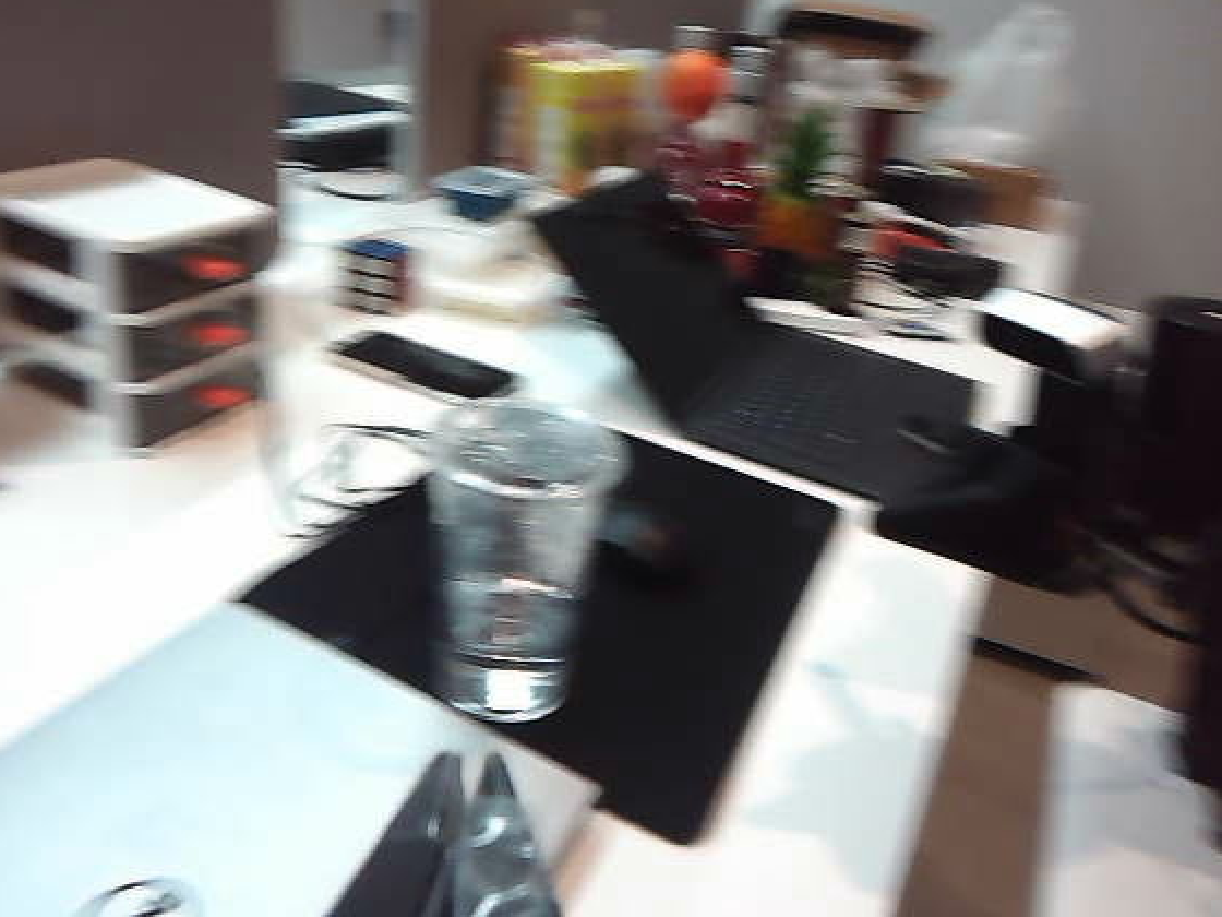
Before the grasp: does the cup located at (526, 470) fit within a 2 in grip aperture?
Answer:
No.
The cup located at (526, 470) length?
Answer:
Approx. 6.4 in.
